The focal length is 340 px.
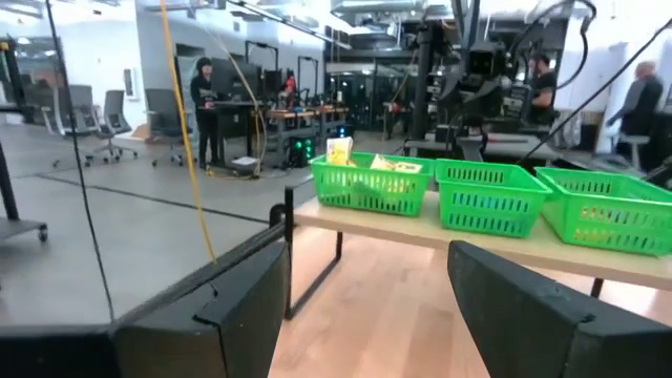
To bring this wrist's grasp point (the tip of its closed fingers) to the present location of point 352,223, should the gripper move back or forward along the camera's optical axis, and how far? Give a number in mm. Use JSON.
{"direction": "forward", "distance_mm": 276}

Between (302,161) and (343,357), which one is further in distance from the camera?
(302,161)

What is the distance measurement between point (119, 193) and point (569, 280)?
404.0 centimetres

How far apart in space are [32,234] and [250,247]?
289.9 cm

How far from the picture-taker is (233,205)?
11.166ft

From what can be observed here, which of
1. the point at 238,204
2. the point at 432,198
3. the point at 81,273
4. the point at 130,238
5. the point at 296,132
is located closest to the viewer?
the point at 432,198

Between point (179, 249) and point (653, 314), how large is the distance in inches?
99.63

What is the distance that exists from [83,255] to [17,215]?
2.497 feet

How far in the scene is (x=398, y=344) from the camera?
409 mm

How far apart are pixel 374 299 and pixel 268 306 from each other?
440 mm

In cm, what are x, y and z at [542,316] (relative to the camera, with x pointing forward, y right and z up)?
(6.5, 3.9, -2.4)

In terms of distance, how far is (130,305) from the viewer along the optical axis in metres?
1.779

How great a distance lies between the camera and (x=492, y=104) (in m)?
0.560

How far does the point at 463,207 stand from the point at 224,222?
9.358ft

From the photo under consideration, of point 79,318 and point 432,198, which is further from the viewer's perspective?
point 79,318

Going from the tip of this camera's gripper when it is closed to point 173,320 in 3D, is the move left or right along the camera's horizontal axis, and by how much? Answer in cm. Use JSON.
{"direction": "left", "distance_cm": 3.8}

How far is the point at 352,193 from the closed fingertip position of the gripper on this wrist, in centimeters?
31.1

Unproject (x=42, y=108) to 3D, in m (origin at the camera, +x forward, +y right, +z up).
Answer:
(4.429, -3.901, 1.102)

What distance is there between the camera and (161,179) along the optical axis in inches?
166.01

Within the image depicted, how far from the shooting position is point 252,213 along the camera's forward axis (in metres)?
3.196

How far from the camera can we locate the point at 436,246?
354 mm

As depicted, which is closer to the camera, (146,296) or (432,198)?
(432,198)

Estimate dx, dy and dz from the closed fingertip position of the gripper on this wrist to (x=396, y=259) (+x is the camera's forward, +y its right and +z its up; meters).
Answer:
(0.516, 0.096, -0.105)

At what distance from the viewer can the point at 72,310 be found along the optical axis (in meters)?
1.730

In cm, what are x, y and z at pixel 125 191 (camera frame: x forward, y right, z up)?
(364.8, -230.6, 0.8)

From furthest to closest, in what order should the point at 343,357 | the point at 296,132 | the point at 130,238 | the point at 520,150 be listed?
1. the point at 296,132
2. the point at 130,238
3. the point at 520,150
4. the point at 343,357

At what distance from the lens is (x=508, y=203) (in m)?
0.344
